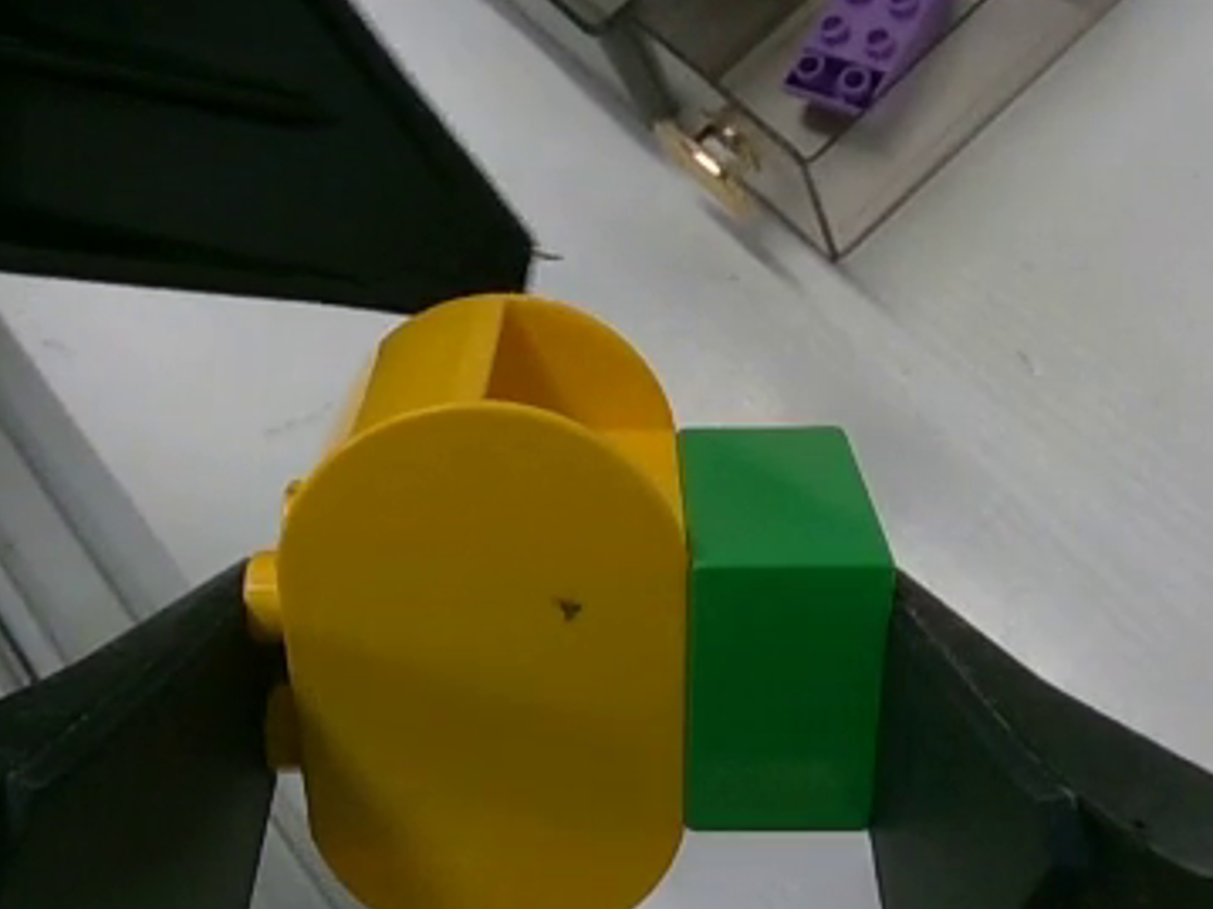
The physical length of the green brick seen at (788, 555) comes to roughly 4 centimetres.
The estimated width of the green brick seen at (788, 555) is 2 centimetres.
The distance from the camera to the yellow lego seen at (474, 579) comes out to 12 centimetres.
